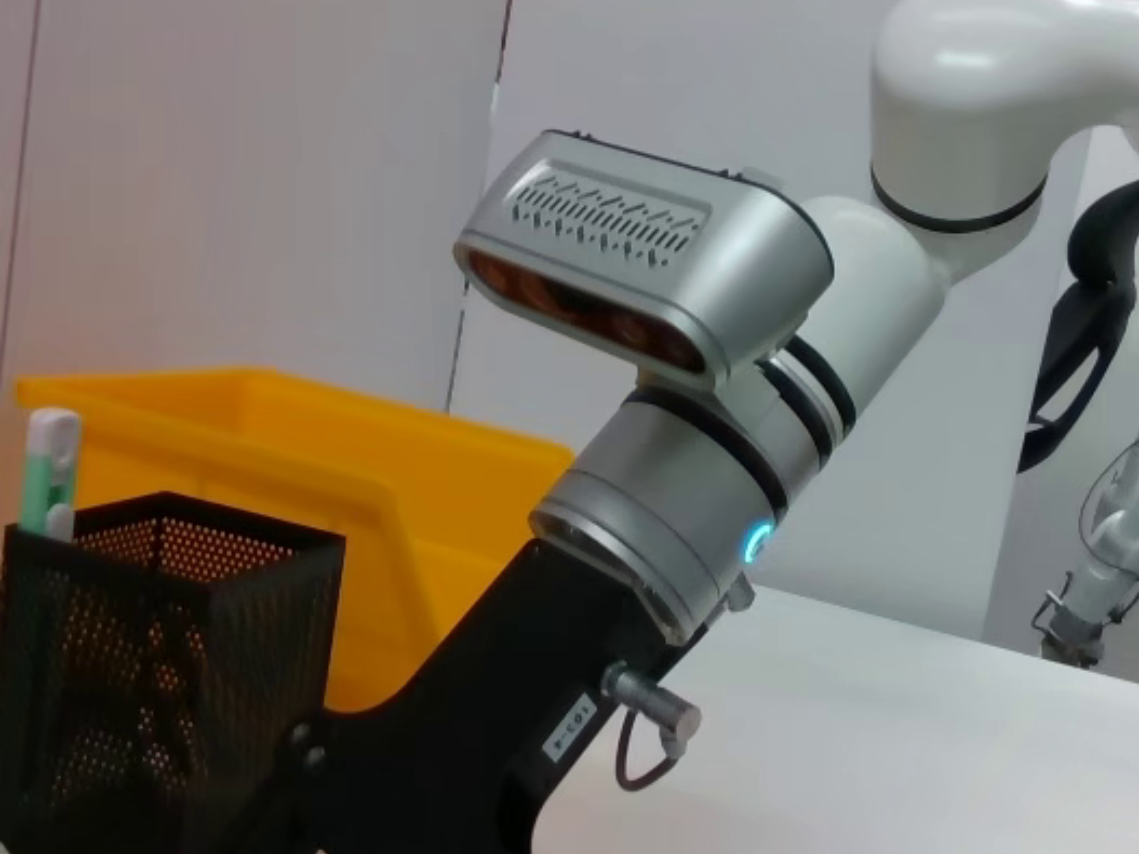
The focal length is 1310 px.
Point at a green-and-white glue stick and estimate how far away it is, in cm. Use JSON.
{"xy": [46, 463], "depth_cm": 38.0}
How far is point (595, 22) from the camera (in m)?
0.886
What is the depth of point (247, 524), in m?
0.434
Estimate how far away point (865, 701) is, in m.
0.678
